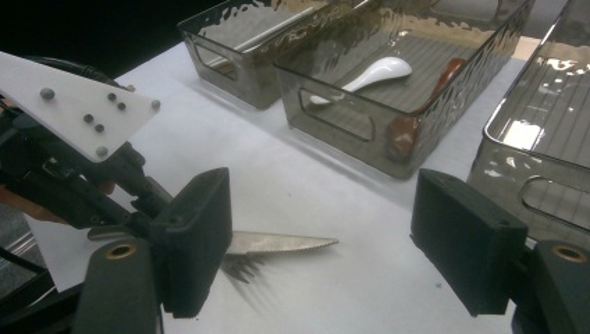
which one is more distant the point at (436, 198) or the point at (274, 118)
The point at (274, 118)
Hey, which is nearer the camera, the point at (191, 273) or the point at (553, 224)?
The point at (191, 273)
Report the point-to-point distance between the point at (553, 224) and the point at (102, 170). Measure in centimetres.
Approximately 31.9 centimetres
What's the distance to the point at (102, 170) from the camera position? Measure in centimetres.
Approximately 22.9 centimetres
